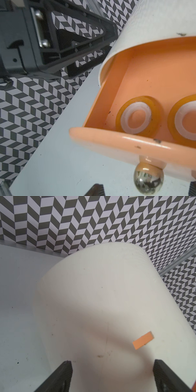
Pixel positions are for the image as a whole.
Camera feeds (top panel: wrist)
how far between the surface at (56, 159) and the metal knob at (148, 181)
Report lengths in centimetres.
44.4 centimetres

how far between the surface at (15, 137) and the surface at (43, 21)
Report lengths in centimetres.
54.2 centimetres

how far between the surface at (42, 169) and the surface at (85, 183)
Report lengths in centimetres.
19.1 centimetres

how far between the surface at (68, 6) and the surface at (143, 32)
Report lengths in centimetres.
8.1 centimetres

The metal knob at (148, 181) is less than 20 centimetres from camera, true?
yes

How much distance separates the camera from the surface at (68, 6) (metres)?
0.149 metres

